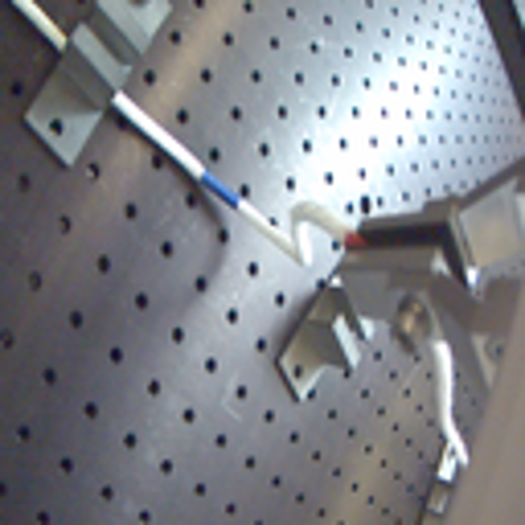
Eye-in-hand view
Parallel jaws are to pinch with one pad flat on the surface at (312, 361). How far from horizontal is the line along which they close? Approx. 89°.
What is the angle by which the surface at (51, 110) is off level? Approx. 2°.
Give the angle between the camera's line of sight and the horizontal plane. Approx. 55°.
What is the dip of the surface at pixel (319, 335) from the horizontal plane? Approx. 88°.
